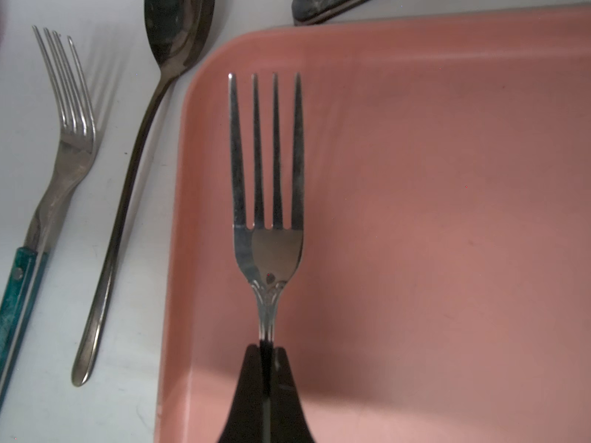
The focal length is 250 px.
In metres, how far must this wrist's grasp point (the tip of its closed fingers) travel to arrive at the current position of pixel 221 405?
0.042

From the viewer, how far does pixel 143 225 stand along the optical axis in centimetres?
12.1

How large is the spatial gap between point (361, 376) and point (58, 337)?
0.157m

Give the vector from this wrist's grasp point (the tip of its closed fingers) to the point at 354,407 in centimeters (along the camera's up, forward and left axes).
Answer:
(-2.4, 1.2, -3.4)

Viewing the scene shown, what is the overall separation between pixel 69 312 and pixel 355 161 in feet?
0.542

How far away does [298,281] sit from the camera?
0.364ft

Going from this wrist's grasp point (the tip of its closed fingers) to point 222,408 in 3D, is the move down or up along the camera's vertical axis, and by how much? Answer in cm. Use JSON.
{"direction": "down", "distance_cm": 3.2}

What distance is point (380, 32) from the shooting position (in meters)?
0.104

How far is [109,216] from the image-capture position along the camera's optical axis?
123mm

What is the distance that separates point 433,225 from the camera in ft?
0.353

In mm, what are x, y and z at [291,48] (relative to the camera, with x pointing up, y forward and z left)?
(71, 108, 2)

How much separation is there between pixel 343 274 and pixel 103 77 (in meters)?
0.159

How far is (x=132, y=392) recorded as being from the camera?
120 mm

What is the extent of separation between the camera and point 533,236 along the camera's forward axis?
0.344ft

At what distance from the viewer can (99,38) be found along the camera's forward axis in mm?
126

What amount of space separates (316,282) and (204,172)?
0.070 meters

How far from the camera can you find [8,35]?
5.15 inches

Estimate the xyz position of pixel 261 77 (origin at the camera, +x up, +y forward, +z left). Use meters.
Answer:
(0.063, 0.114, 0.016)

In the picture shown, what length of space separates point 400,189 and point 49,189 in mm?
182

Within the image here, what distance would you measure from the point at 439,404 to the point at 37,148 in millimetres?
233

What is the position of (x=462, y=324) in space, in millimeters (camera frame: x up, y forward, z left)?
(-38, 106, -64)

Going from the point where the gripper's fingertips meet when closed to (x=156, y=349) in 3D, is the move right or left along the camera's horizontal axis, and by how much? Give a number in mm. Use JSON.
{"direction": "left", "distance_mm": 59}
